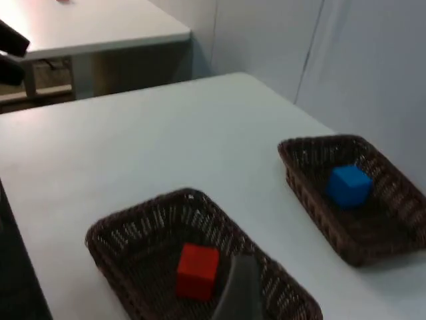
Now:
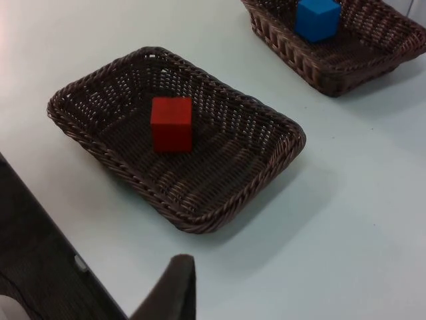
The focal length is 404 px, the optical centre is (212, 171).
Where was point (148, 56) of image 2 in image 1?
[188, 196]
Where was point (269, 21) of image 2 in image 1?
[302, 184]
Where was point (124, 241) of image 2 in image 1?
out of view
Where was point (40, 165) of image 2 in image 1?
[66, 286]
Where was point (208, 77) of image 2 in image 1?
[238, 231]
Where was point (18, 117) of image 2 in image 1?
[57, 229]
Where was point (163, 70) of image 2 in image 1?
[198, 211]
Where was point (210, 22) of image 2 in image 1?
[248, 164]
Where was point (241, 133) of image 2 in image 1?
[260, 292]
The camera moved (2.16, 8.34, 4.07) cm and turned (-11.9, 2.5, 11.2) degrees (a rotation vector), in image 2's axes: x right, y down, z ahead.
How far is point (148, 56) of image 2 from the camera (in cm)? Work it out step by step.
Same point in image 1: (188, 196)
Lens distortion: small
Without the rotation = (188, 196) rotated by (11.9, -2.5, -11.2) degrees = (167, 118)
Parallax in y = 118 - 56 = 62 px
Pixels from centre = 118 - 171 = -53 px
Depth = (focal length * move down - pixels from centre * move ahead) / parallax = (404 * 8.34 - (-53) * 4.07) / 62 = (3369.36 - (-215.71)) / 62 = 3585.07 / 62 = 57.8 cm
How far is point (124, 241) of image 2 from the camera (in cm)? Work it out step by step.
Same point in image 1: out of view, so can't triangulate
Depth ~ 44.3 cm
